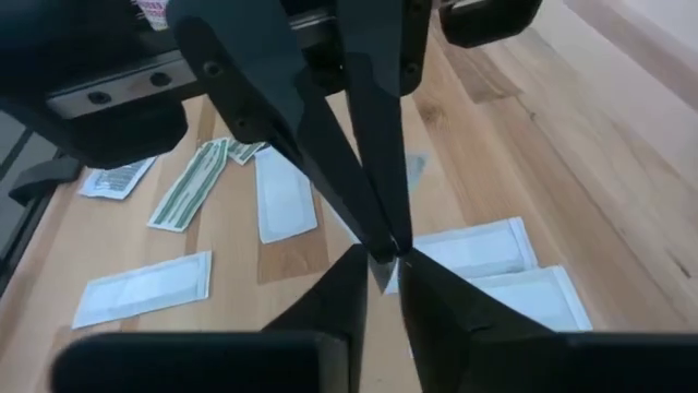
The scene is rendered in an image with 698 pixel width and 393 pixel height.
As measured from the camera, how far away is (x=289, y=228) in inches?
9.40

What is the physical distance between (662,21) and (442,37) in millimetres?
185

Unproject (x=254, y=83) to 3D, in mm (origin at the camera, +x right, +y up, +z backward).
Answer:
(-25, 29, -91)

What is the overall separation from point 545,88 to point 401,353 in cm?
23.1

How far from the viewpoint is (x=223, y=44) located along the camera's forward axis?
0.297 feet

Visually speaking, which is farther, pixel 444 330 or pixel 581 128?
pixel 581 128

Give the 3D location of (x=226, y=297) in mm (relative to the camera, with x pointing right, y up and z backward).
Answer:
(-77, -61, -216)

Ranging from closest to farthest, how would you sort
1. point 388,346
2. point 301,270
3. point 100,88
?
point 100,88, point 388,346, point 301,270

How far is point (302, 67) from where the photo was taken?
0.303 feet

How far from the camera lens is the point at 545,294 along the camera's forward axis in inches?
7.23

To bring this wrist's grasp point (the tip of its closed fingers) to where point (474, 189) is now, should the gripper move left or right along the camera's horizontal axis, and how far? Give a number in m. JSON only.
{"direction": "right", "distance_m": 0.069}

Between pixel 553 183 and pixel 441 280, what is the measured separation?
0.595 feet

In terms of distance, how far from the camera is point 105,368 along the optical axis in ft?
0.12

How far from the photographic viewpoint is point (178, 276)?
9.09 inches

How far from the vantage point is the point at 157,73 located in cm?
11.3

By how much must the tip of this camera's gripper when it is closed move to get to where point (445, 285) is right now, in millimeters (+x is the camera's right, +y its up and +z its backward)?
(10, -1, 32)

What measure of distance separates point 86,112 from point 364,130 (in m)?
0.10

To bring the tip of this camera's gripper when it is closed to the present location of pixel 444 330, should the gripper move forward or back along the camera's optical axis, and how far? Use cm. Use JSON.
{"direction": "back", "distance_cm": 4.1}

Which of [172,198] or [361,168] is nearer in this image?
[361,168]

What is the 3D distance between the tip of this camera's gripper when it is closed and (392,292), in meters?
0.10

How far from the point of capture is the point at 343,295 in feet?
0.24

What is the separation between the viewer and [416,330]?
0.282 feet

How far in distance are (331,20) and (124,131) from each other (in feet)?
0.30

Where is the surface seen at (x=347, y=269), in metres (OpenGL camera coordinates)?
(-0.001, -0.018, -0.088)

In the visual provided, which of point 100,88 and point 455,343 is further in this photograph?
point 100,88

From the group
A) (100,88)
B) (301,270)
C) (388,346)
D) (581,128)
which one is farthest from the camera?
(581,128)

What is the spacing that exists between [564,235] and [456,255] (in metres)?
0.06
